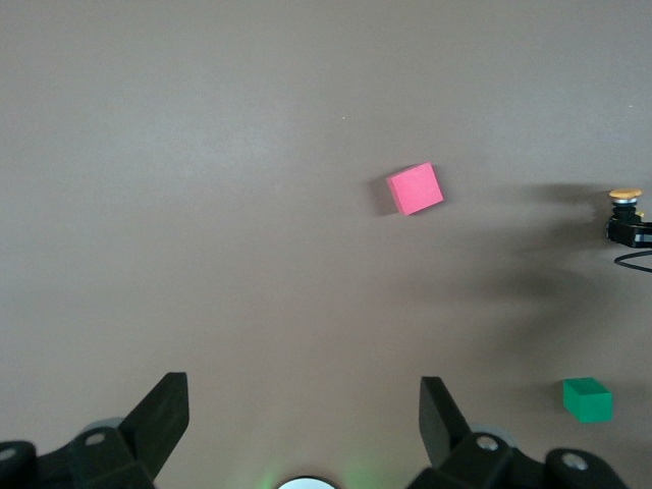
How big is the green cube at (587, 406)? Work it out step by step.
Real size ≈ 7.1 cm
Opposite edges: (587, 378), (587, 422)
Size in the image = 422 − 378 = 44 px
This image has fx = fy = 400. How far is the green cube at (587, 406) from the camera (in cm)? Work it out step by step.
Depth = focal length × real size / size in the image = 400 × 7.1 / 44 = 64.5 cm
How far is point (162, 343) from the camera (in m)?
0.680
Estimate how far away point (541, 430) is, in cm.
68.9
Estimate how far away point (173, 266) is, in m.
0.655
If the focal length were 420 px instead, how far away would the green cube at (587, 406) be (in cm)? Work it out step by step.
Depth = focal length × real size / size in the image = 420 × 7.1 / 44 = 67.8 cm
